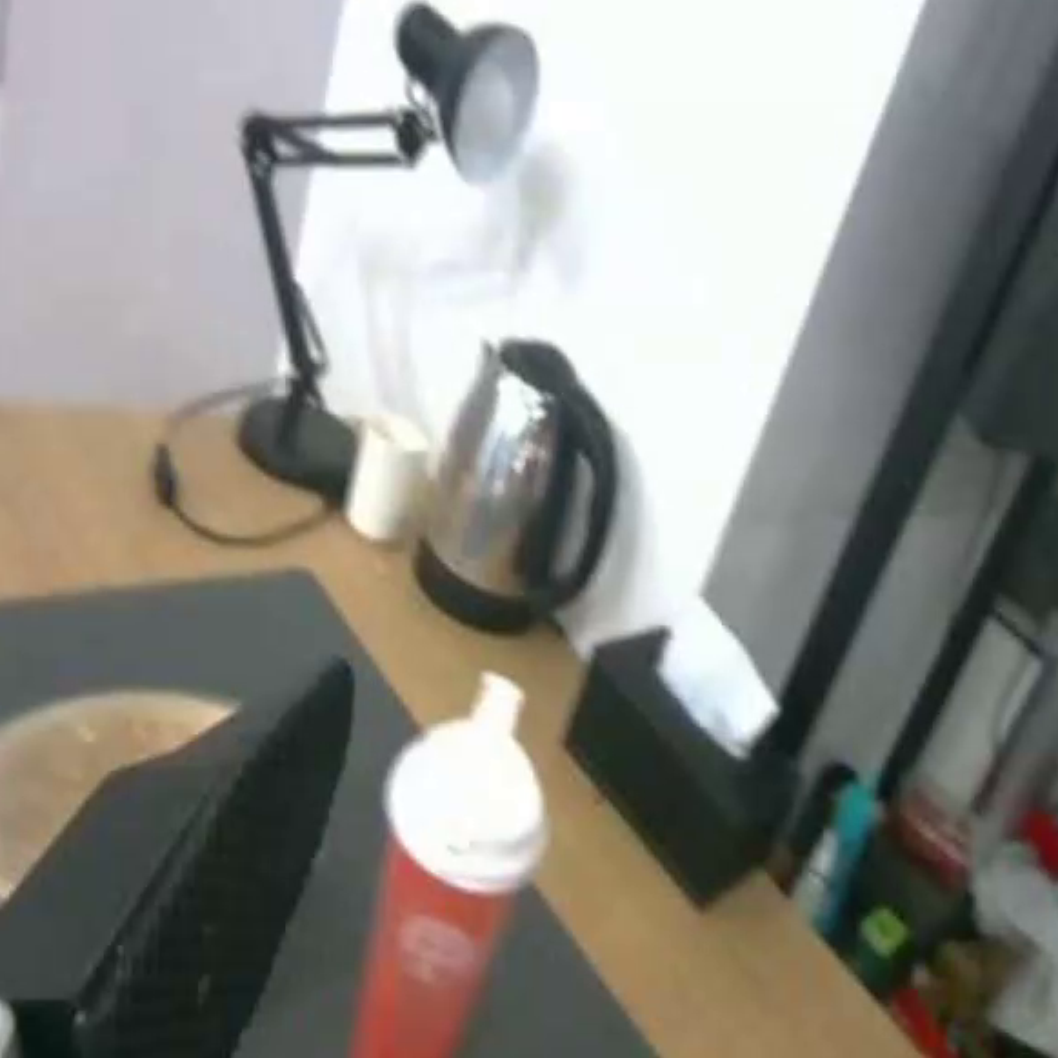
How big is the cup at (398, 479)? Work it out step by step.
Actual span: about 8.1 cm
Edge pixels: (353, 473), (424, 484)
Span in the image = sqrt((424 - 353)^2 + (484 - 473)^2) = 72 px
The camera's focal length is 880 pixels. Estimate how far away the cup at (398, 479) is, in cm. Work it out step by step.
Distance = focal length * actual span / span in the image = 880 * 8.1 / 72 = 99.0 cm
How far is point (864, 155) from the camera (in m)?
0.809
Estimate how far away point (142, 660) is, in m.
0.732
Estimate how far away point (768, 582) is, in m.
1.024
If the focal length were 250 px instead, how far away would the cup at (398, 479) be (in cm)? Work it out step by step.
Distance = focal length * actual span / span in the image = 250 * 8.1 / 72 = 28.1 cm
